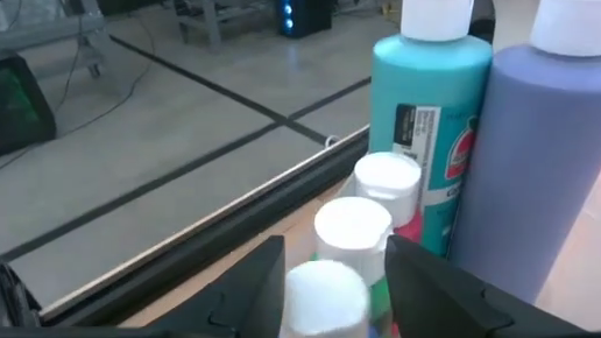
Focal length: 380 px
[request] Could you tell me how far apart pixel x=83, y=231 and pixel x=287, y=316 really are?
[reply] 176 centimeters
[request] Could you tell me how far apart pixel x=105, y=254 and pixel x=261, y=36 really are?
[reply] 272 centimeters
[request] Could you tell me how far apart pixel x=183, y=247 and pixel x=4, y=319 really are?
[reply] 10 centimeters
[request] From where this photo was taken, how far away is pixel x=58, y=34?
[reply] 242 centimeters
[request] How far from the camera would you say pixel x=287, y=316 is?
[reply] 10 centimeters
